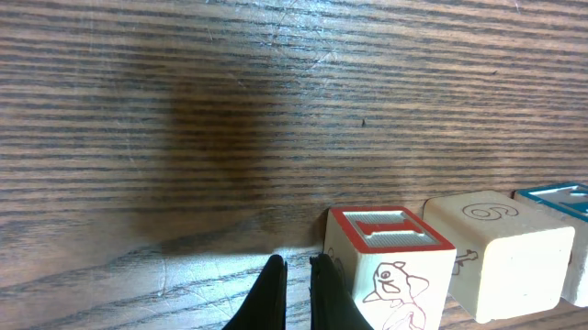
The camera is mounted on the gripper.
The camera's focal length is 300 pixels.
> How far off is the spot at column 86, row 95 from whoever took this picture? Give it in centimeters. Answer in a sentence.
The camera sees the spot at column 86, row 95 at a depth of 8.2 cm.
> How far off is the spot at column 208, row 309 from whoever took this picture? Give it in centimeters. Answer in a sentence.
The camera sees the spot at column 208, row 309 at a depth of 10.7 cm.
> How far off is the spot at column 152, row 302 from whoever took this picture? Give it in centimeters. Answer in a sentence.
The camera sees the spot at column 152, row 302 at a depth of 10.3 cm.
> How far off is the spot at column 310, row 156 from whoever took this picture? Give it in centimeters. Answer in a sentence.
The camera sees the spot at column 310, row 156 at a depth of 9.8 cm.
